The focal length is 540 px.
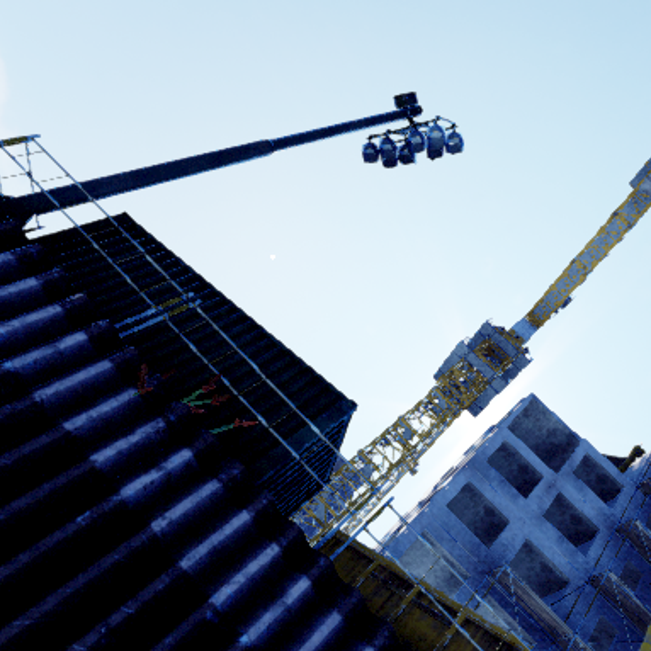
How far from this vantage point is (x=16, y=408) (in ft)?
20.2

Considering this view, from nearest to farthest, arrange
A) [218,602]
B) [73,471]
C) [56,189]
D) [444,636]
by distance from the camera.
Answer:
1. [218,602]
2. [73,471]
3. [444,636]
4. [56,189]

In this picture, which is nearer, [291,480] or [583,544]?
[291,480]

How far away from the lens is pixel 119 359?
22.7ft

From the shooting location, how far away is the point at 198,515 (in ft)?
19.6

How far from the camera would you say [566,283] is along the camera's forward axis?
2048 inches

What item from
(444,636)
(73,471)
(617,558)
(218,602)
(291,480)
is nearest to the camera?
(218,602)

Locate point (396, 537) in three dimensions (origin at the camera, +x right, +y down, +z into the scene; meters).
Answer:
(3.26, 9.71, 23.42)

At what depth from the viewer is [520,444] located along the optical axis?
29005 mm

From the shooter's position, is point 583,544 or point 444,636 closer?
point 444,636

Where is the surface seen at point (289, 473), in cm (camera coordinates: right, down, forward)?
(-55, 241, 854)

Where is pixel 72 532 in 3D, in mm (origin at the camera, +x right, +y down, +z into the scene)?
(-2491, 2093, 5446)

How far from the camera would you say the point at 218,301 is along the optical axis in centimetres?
995

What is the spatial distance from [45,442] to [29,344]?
145cm

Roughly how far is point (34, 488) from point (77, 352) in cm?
182

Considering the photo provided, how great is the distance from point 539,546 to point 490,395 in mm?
23415

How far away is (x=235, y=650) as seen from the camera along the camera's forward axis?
16.7ft

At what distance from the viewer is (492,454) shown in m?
30.7

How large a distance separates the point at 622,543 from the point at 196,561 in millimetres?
26060

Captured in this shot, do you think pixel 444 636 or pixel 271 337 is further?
pixel 271 337

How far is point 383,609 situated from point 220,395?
13.3 ft

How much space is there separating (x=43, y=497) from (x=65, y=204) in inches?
218

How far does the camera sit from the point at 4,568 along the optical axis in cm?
509
